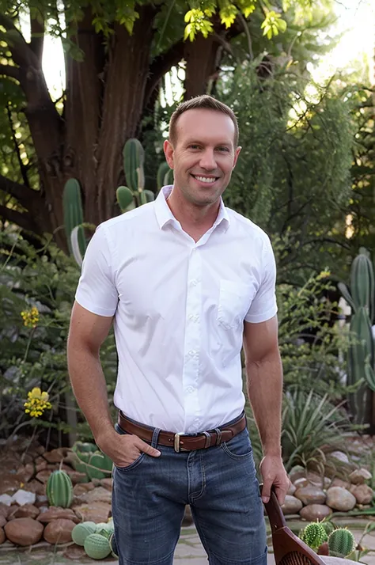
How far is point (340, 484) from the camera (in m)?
4.375
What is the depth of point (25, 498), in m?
4.117
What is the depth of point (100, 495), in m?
4.105
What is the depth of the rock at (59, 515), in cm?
380.3
